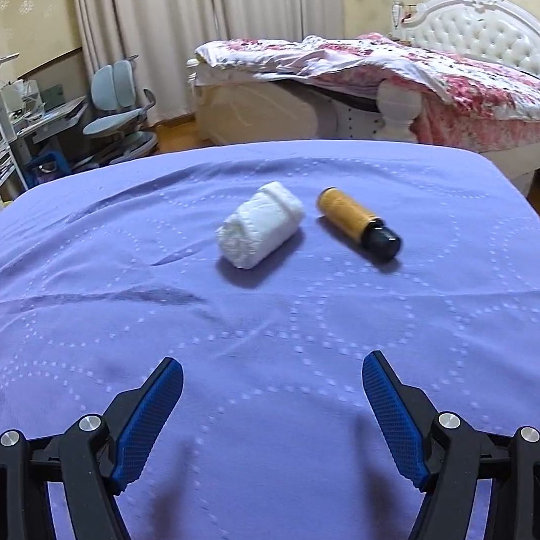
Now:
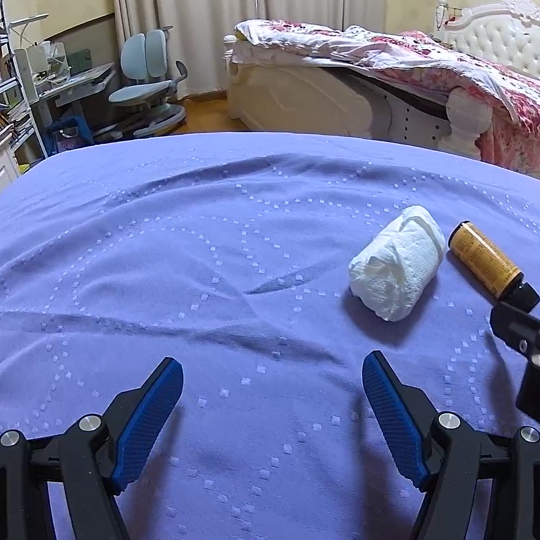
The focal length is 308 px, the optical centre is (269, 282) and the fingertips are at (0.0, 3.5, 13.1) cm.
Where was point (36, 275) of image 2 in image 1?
[17, 276]
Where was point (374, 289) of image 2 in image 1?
[228, 245]
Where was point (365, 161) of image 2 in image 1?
[263, 158]
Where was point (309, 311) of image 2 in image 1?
[192, 272]
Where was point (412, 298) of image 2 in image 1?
[254, 247]
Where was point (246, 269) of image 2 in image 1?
[154, 250]
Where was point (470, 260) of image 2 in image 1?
[333, 218]
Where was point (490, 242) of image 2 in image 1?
[351, 199]
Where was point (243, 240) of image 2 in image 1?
[158, 232]
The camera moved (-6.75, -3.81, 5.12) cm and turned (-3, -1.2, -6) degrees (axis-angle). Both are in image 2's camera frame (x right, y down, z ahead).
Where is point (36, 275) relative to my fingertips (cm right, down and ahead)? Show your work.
In image 1: (17, 276)
Lens distortion: too large to triangulate
Estimated depth ≈ 18.2 cm
Right of the camera ≈ -17.4 cm
Down from the camera ≈ -0.5 cm
From the fingertips = (right, down, depth) − fingertips = (-17.4, -0.5, 18.2) − (0.0, 3.5, 13.1) = (-17.4, -4.0, 5.1) cm
Is that point where the fingertips would close? no
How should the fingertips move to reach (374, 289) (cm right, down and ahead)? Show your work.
In image 1: (228, 245)
Lens distortion: small
Corrected for the turn = (228, 245) rotated by (3, 1.2, 6) degrees = (239, 225)
Disparity in x = 239 − 374 = -135 px
Pixels from centre = 239 − 269 = -30 px
Depth = (focal length × move right − pixels from centre × move ahead) ÷ disparity = (308 × (-6.75) − (-30) × 5.12) ÷ (-135) = (-2079 − (-153.6)) ÷ (-135) = -1925.4 ÷ (-135) = 14.3 cm
Right of the camera ≈ 5.1 cm
Down from the camera ≈ 0.3 cm
From the fingertips = (right, down, depth) − fingertips = (5.1, 0.3, 14.3) − (0.0, 3.5, 13.1) = (5.1, -3.2, 1.2) cm
Is that point where the fingertips would close? no
